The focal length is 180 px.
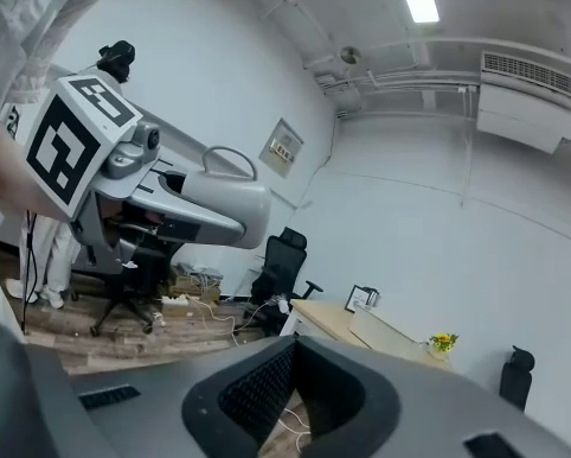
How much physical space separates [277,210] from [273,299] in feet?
3.38

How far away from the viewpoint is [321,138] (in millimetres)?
2209

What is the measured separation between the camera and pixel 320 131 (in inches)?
85.49

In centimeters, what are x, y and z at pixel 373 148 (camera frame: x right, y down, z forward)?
(103.2, -97.3, 193.9)

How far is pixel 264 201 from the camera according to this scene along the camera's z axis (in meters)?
0.19

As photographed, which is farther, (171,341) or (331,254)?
(331,254)

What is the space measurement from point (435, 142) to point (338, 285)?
1.84 meters

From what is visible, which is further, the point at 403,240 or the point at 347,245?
the point at 347,245

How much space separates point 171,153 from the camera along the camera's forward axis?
1.29m

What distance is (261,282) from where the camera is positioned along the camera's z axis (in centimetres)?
146.3

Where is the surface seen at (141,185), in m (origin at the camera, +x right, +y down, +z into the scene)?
(-0.121, -0.039, 0.129)

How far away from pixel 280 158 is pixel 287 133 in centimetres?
29.5

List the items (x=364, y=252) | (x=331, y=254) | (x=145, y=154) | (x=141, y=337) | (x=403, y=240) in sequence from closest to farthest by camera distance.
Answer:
1. (x=145, y=154)
2. (x=141, y=337)
3. (x=403, y=240)
4. (x=364, y=252)
5. (x=331, y=254)

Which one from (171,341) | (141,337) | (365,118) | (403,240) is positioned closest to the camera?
(141,337)

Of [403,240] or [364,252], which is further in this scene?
[364,252]

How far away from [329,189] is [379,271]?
114.4 cm

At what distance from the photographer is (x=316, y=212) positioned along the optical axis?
2.17 m

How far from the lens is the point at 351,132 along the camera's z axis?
7.290 feet

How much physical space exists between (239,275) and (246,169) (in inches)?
46.27

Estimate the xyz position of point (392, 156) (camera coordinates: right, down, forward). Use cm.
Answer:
(117.0, -83.5, 176.1)

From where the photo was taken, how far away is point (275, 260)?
69.29 inches

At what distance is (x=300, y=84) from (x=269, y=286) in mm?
2206

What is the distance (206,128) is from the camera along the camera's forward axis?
1.39 m
